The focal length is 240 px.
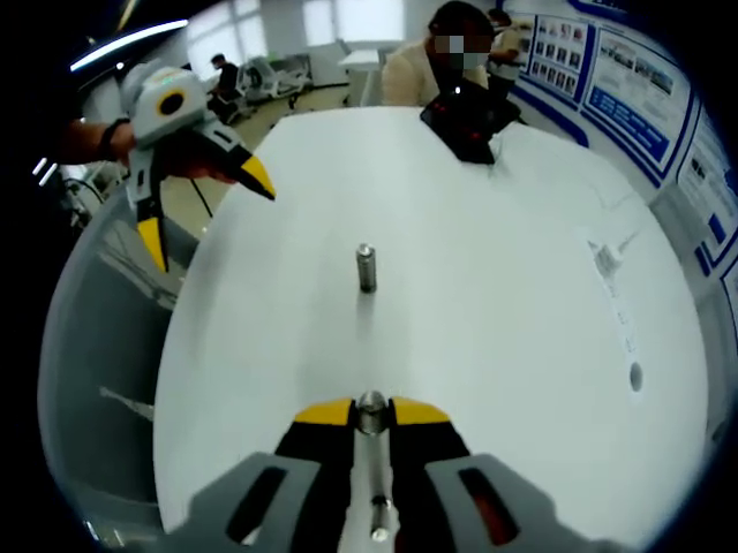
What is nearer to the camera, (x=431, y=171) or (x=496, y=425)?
(x=496, y=425)

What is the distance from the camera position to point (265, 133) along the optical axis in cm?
216.9

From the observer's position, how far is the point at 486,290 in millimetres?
227

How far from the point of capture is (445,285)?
0.232 metres

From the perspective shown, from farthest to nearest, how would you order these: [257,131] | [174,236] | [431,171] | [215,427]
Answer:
[257,131] > [431,171] > [174,236] > [215,427]

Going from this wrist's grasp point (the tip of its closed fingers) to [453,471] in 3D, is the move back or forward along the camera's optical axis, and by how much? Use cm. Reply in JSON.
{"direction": "back", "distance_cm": 7.8}

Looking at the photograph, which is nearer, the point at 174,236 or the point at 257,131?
the point at 174,236

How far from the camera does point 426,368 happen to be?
192mm

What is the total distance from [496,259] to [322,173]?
0.903ft

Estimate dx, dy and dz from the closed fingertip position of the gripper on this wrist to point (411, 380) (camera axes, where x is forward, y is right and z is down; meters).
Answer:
(0.061, 0.027, 0.016)

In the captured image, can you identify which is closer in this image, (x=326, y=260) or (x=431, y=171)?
(x=326, y=260)

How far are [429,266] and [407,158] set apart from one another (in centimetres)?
21.9

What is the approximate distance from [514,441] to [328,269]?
246 millimetres

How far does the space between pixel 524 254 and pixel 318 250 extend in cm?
24.2

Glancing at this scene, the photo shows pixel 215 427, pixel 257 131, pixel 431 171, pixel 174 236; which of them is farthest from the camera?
pixel 257 131

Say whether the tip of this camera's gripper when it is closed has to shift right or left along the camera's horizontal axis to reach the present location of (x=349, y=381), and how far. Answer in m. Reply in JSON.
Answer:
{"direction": "left", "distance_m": 0.023}

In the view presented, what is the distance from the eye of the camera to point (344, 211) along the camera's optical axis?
0.290 metres

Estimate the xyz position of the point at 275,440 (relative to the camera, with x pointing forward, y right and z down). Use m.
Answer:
(0.160, -0.082, 0.130)

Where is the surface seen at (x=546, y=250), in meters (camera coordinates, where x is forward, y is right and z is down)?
(0.253, 0.224, -0.046)

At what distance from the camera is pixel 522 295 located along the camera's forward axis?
0.223 meters

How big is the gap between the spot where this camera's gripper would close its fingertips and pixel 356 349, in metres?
0.079

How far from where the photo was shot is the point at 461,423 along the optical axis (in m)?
0.166

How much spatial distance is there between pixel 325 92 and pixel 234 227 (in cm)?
408.3

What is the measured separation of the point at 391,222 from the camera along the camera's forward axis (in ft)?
0.907

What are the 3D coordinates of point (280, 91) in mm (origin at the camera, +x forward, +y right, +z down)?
(1687, -912, -1923)

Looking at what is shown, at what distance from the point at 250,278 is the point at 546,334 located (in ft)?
1.051

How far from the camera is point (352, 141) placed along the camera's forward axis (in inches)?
15.49
